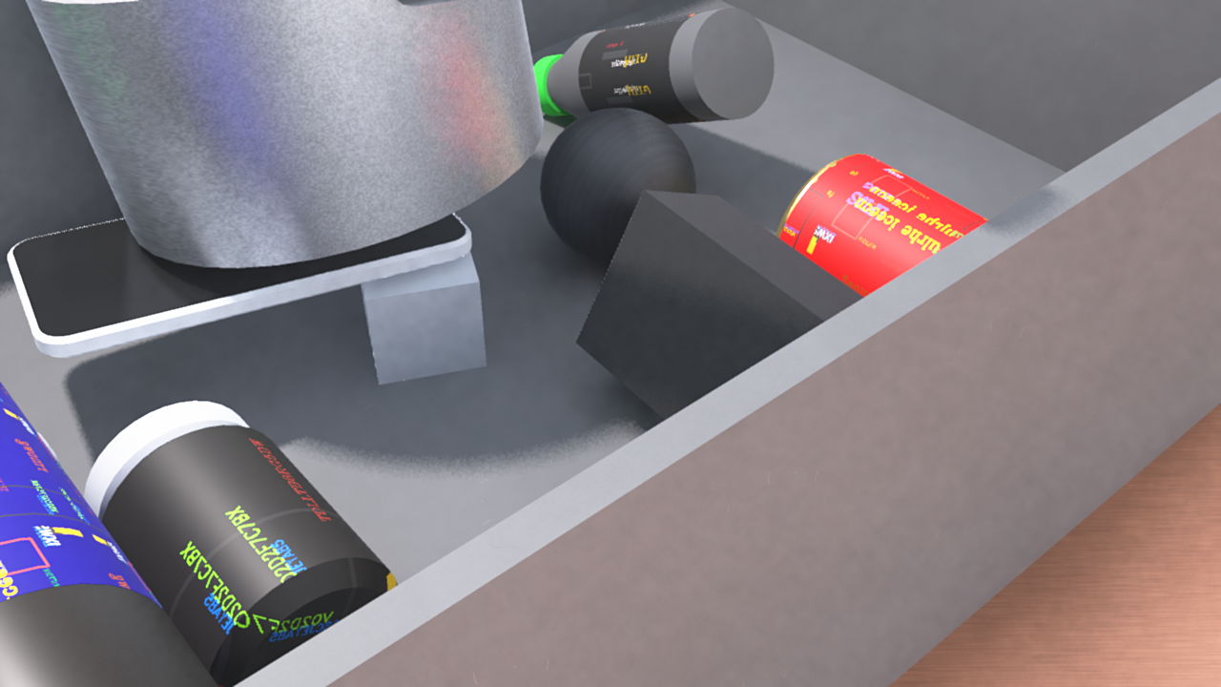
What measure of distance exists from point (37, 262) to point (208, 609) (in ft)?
0.591

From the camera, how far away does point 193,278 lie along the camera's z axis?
0.456 meters

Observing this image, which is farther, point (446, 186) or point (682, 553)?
point (446, 186)

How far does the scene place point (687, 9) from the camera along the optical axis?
2.429 feet

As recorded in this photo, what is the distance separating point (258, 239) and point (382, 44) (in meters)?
0.079

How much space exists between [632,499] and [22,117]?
403 millimetres

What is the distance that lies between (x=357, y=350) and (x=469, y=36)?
147mm

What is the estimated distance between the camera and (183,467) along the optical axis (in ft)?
1.250

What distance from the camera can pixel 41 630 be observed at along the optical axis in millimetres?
261

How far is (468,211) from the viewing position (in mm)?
588

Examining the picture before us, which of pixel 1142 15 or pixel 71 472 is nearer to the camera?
pixel 71 472

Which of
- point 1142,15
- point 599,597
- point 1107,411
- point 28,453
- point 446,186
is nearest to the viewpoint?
point 599,597

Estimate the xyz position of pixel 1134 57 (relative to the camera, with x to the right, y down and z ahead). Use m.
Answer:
(0.230, -0.125, 0.558)

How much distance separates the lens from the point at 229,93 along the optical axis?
15.72 inches

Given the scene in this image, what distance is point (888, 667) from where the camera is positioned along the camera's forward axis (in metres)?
0.390

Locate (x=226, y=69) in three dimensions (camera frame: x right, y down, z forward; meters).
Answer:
(-0.119, -0.085, 0.395)

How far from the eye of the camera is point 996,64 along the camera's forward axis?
617 mm
